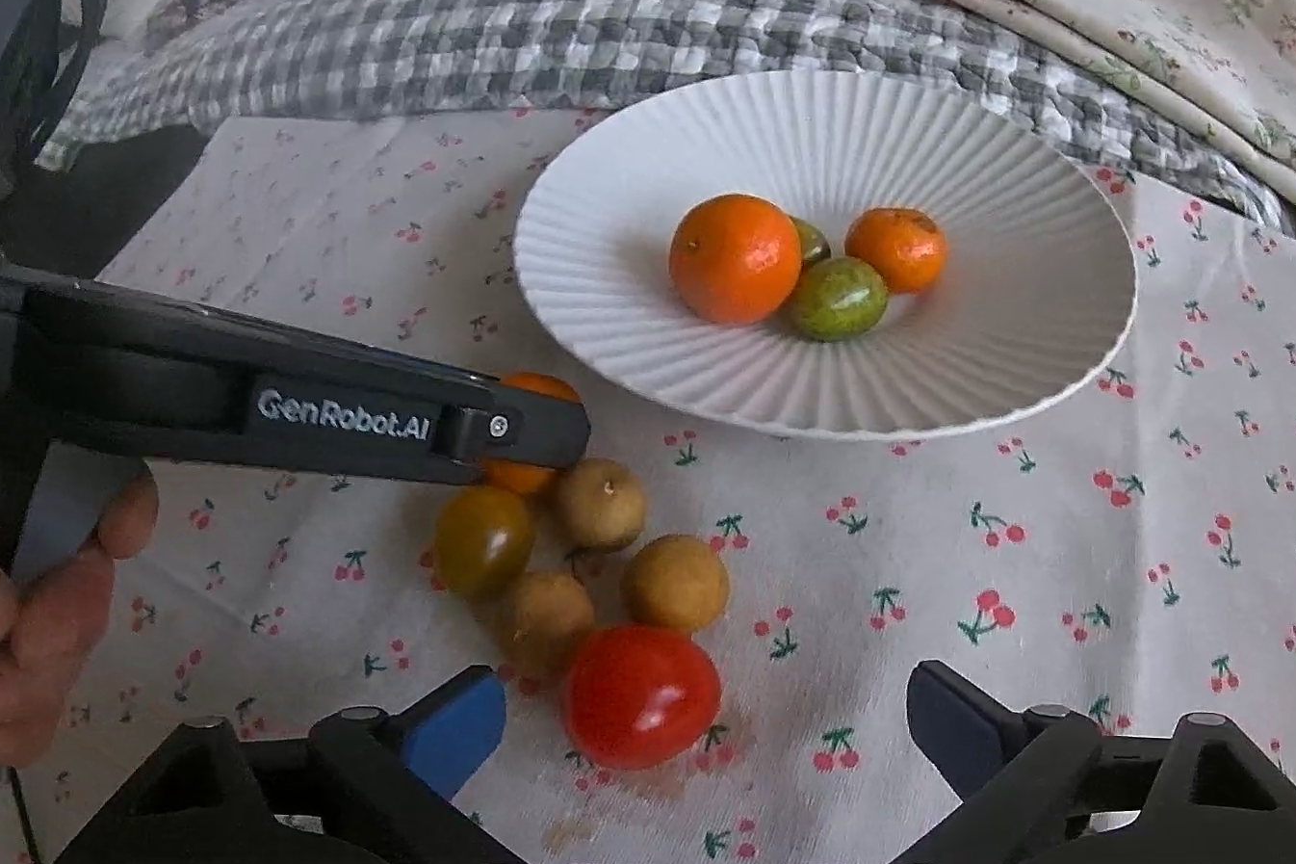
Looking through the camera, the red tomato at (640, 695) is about 153 millimetres away.
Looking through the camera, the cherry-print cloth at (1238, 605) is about 175 millimetres away.
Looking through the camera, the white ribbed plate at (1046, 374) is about 184 millimetres away.
